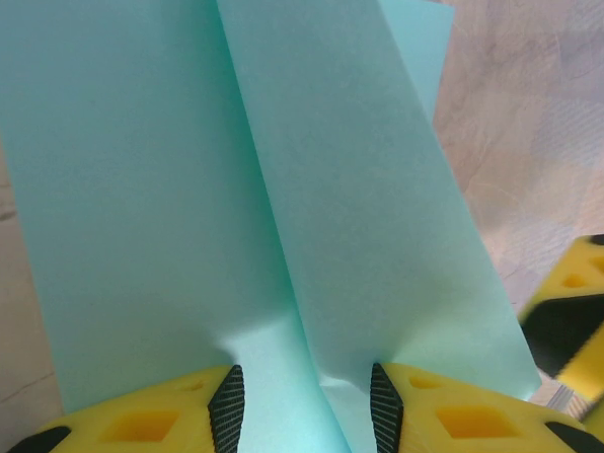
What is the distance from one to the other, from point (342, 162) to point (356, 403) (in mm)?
61

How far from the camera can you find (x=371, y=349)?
0.295ft

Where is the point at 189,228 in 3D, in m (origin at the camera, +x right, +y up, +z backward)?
(-0.020, 0.000, -0.072)

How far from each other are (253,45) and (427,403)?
68 millimetres

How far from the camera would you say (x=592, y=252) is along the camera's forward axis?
0.106 meters

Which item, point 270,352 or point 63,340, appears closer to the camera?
point 63,340

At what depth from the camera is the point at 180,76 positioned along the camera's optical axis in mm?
62

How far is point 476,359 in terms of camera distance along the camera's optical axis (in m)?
0.096

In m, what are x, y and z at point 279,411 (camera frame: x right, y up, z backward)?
(-0.006, -0.051, -0.108)

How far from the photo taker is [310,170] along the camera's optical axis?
0.076 metres

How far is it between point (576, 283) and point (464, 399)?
0.171ft

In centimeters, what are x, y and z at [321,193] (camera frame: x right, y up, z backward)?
(0.4, 0.6, -7.8)

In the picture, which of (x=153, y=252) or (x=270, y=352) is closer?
(x=153, y=252)

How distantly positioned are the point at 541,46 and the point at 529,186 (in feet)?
0.213

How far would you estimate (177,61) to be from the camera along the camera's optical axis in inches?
2.42

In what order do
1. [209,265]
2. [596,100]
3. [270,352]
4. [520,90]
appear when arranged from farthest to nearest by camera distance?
1. [596,100]
2. [520,90]
3. [270,352]
4. [209,265]

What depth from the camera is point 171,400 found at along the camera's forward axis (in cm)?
7.0

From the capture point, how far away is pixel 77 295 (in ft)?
0.204

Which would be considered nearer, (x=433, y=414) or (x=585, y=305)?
(x=433, y=414)

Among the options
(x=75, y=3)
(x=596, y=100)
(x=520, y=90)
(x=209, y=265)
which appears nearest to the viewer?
(x=75, y=3)

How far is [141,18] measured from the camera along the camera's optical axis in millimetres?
56

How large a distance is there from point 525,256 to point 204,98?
8.18 inches

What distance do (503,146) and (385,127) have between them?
0.311ft
